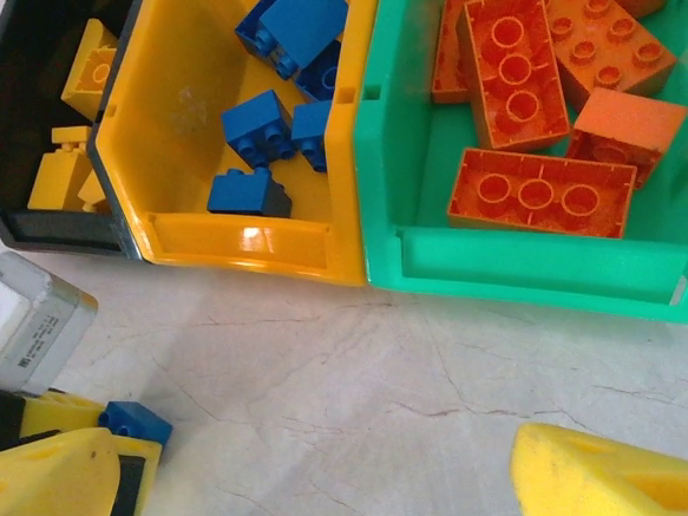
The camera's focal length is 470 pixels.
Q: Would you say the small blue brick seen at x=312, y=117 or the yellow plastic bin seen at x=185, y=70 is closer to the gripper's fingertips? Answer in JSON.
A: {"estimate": "small blue brick"}
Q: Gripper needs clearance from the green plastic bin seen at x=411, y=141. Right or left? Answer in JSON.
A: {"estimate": "left"}
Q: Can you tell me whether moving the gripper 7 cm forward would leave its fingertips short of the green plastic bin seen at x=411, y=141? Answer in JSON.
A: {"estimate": true}
